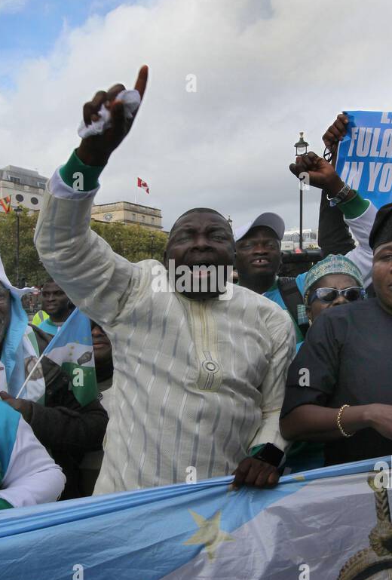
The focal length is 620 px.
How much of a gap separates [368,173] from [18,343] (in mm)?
2399

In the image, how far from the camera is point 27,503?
2116 mm

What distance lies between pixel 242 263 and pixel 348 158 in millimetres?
961

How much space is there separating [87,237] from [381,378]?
1272 mm

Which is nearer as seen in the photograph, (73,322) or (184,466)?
(184,466)

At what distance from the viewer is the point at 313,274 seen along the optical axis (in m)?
3.80

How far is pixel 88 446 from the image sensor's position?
10.5 ft

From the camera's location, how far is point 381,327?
253cm

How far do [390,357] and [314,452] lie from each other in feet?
1.94

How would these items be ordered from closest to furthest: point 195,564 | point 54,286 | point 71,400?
point 195,564 < point 71,400 < point 54,286

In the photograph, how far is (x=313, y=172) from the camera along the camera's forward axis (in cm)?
371

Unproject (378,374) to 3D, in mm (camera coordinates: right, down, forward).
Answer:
(717, 333, 2432)

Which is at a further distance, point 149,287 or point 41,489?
point 149,287

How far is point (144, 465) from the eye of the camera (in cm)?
239

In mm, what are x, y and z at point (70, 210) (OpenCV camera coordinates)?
(-459, -287, 2281)

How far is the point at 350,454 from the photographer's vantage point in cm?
243

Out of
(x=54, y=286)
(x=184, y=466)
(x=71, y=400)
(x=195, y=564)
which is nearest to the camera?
(x=195, y=564)

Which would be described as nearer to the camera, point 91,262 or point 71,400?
point 91,262

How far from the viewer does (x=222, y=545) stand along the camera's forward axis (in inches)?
78.0

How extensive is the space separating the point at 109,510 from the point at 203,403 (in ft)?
1.93

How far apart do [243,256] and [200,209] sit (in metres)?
1.57

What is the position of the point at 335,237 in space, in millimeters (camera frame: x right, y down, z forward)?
(953, -358, 4290)

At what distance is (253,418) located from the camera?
2534 millimetres
